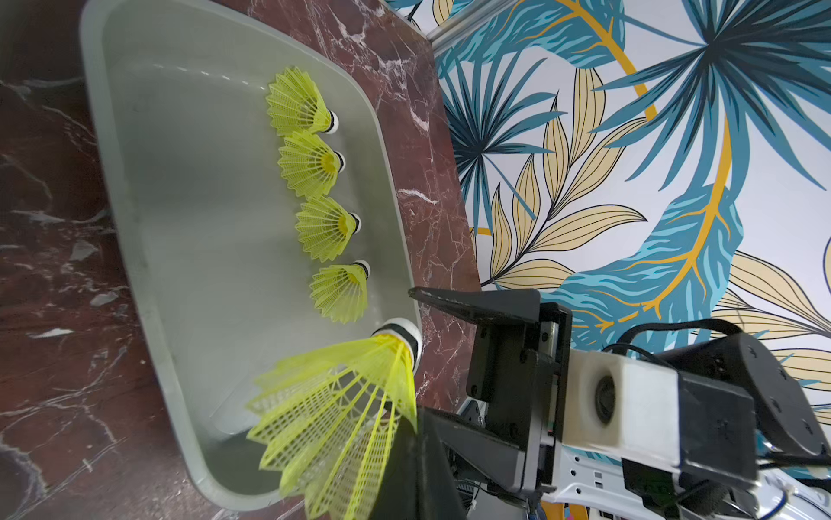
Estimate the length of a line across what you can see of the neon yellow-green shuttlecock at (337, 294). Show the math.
Actual span ≈ 6.0 cm
Edges: (312, 299), (366, 289)
Span in the image = √((366 − 312)² + (299 − 289)²) = 55 px
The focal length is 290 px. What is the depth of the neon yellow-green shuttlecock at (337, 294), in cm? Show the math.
Distance from the camera = focal length × actual span / span in the image = 290 × 6.0 / 55 = 31.6 cm
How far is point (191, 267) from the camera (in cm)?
23.5
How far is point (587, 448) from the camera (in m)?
0.14
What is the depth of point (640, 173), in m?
0.55
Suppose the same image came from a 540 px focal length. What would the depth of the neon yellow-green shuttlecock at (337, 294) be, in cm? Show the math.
Distance from the camera = focal length × actual span / span in the image = 540 × 6.0 / 55 = 58.9 cm
